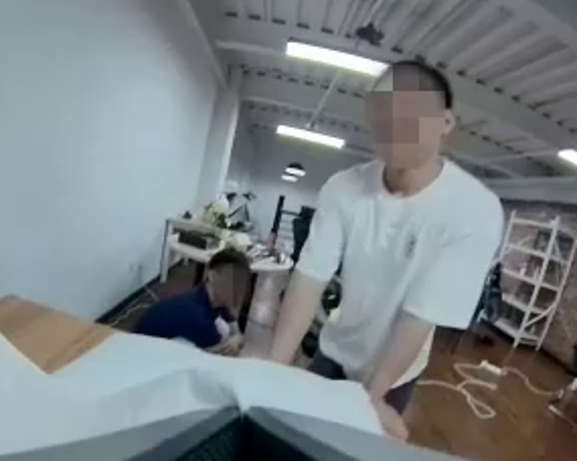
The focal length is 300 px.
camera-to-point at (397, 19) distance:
2.40 m.
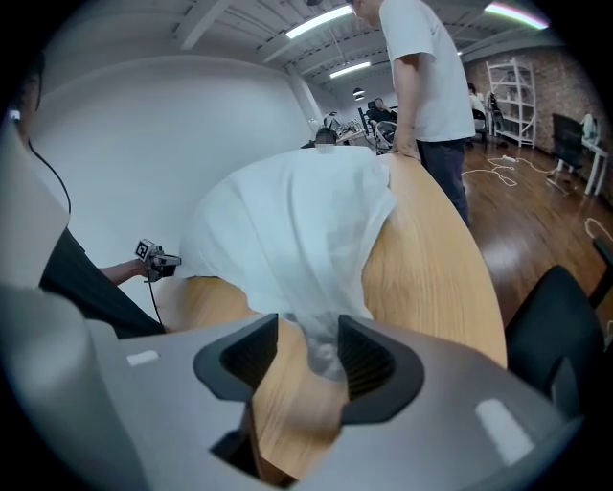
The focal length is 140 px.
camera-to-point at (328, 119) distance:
2.40 m.
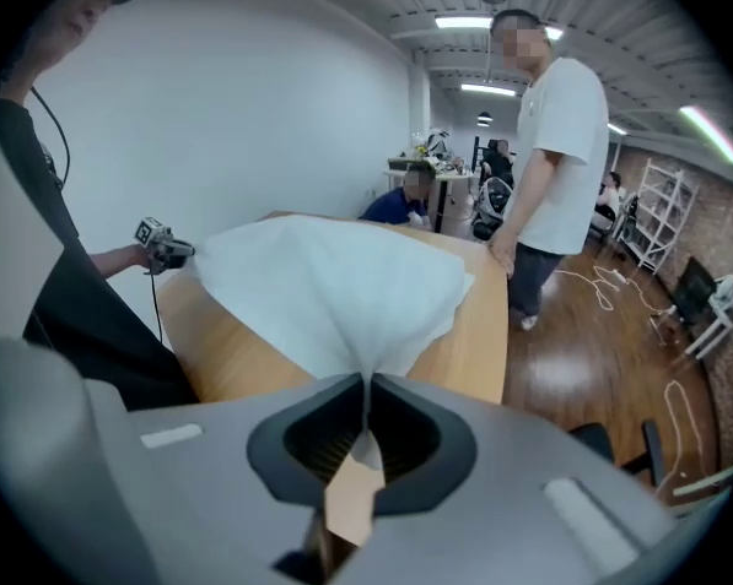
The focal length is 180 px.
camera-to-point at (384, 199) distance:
1.28 m.
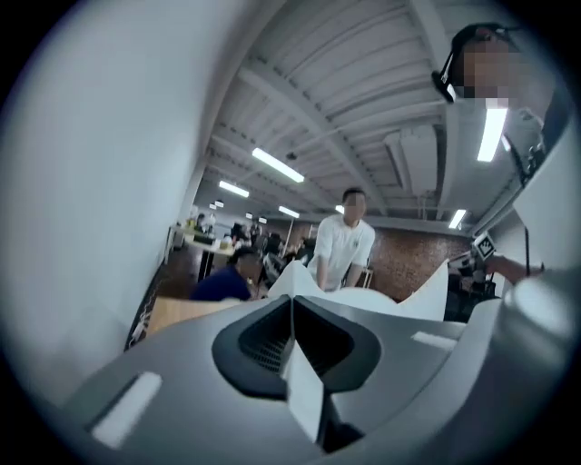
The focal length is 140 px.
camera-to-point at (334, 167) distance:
3.04 m.
